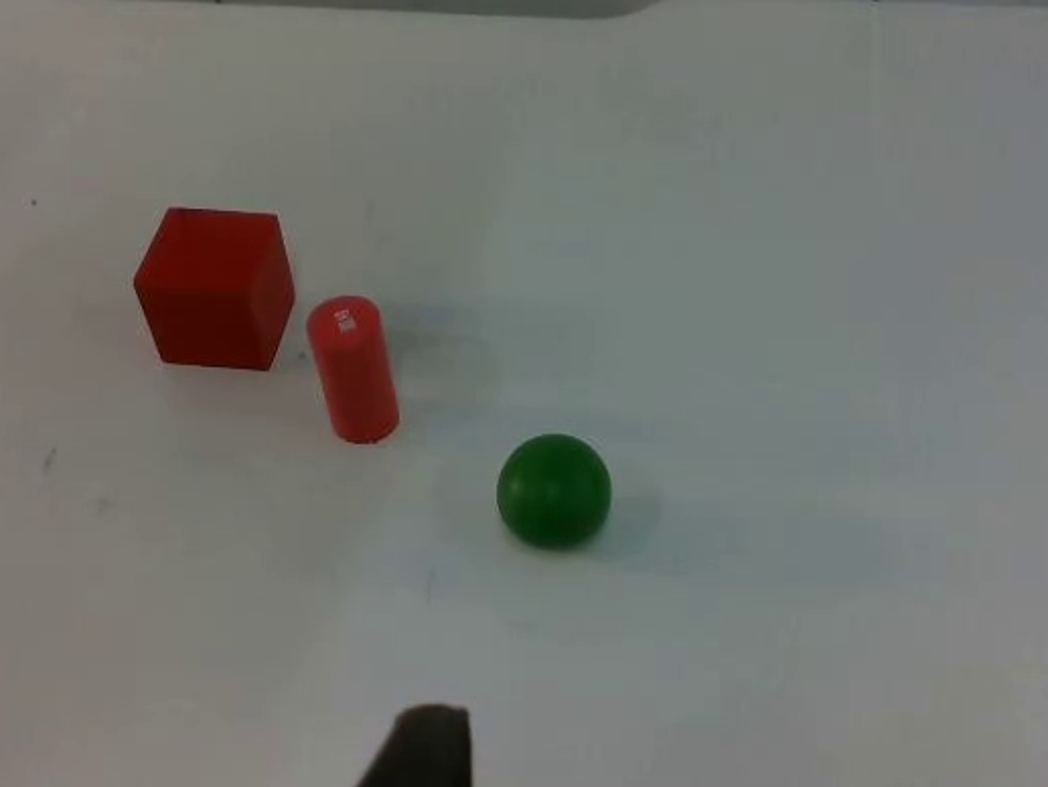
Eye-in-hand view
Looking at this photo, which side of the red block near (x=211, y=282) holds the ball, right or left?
right
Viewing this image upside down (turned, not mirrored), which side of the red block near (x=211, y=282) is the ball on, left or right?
left
